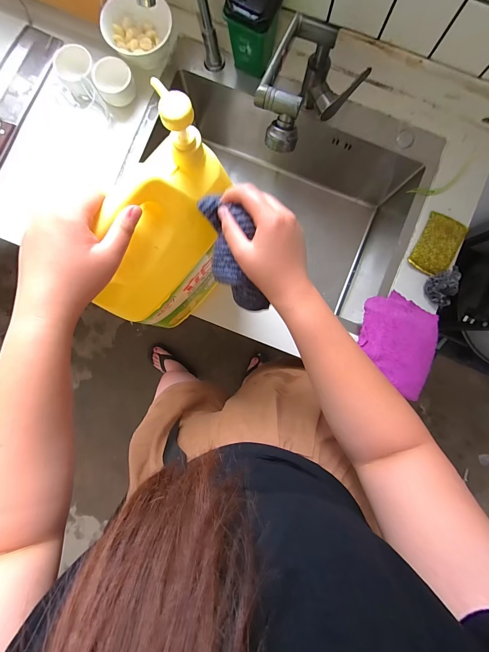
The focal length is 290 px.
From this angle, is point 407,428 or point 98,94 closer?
point 407,428

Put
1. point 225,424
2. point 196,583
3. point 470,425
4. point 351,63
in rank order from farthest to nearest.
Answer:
point 470,425, point 351,63, point 225,424, point 196,583

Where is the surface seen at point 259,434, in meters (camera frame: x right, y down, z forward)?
(0.019, 0.142, 0.380)

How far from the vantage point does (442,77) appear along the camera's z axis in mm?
531

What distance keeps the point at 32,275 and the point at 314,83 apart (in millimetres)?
575

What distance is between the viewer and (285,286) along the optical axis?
30.1 cm

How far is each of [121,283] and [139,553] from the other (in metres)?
0.249

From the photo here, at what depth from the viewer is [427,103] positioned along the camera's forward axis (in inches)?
22.23

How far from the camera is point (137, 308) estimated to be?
0.347m

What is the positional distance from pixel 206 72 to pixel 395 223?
501 mm

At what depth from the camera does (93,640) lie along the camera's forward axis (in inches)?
5.26

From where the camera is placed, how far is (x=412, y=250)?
56.7 cm

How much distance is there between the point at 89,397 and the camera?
1258mm

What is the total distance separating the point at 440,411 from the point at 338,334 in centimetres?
125.9

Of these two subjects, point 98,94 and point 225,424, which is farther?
point 98,94

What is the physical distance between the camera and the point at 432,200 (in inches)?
22.55

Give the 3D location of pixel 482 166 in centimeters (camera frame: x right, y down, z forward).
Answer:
(46.3, -31.0, 56.5)

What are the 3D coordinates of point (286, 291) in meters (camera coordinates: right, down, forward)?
(0.044, -0.036, 0.303)

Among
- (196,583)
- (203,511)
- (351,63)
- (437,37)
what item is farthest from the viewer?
(351,63)

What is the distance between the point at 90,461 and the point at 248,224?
4.266 feet

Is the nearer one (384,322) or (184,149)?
(184,149)

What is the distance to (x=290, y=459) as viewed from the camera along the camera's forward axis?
0.352 metres

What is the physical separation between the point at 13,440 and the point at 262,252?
0.892ft
